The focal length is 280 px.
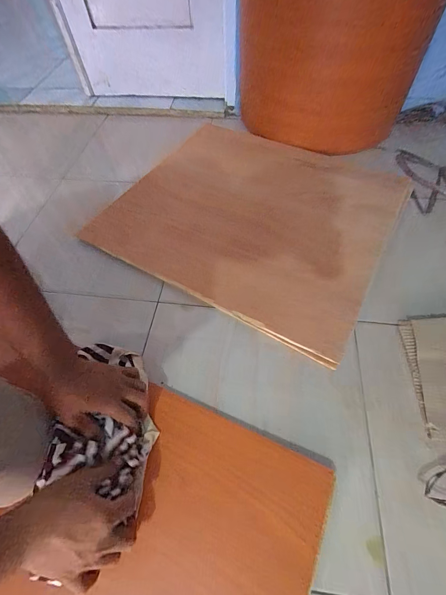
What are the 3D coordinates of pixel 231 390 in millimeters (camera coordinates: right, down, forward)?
(16, 167, 507)

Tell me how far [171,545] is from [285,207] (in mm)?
702

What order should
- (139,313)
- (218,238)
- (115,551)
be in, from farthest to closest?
(218,238), (139,313), (115,551)

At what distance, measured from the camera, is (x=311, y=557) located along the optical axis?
1.186 feet

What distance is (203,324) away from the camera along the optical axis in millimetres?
571

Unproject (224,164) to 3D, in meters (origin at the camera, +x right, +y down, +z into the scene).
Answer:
(0.005, -0.374, 0.798)

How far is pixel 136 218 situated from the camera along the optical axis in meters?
0.71

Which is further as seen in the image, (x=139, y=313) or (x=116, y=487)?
(x=139, y=313)

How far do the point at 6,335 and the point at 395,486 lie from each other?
1.890ft

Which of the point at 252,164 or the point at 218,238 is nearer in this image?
the point at 218,238

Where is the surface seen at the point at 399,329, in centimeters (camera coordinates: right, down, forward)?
(33.0, 5.9, 52.9)

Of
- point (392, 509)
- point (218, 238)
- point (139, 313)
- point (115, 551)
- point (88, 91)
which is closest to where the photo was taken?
point (115, 551)

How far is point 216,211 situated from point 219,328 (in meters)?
0.32

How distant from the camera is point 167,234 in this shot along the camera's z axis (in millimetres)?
681

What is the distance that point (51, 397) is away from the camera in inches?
15.41

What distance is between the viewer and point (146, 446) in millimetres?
426

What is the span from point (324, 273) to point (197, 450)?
0.41 m

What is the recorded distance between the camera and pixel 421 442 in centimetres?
43.8

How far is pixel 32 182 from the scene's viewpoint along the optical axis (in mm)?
1271

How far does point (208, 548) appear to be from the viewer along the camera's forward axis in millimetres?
380

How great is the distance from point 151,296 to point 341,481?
0.46m

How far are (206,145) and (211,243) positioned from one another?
1.261 feet

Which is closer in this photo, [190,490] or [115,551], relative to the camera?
[115,551]
